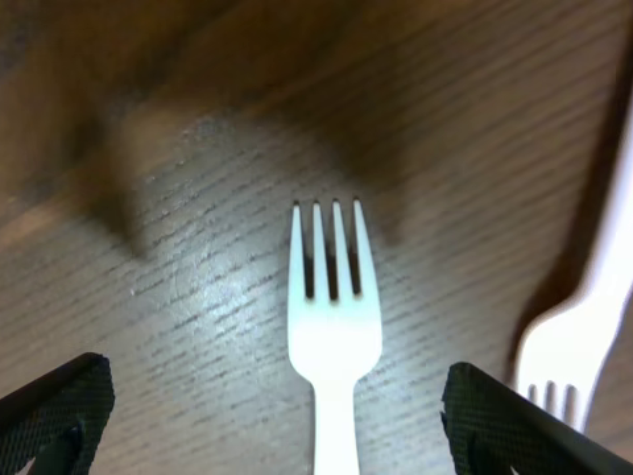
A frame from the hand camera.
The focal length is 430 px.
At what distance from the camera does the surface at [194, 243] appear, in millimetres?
Estimated at 112 mm.
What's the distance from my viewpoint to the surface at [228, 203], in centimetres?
Roughly 10.8 cm from the viewpoint.
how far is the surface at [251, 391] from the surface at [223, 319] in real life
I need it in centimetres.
Approximately 2.9 cm.
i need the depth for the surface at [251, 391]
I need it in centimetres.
13.5 cm.
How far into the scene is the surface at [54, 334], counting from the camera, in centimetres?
I'd estimate 11.9 cm.
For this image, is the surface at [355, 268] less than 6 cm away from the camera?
No.
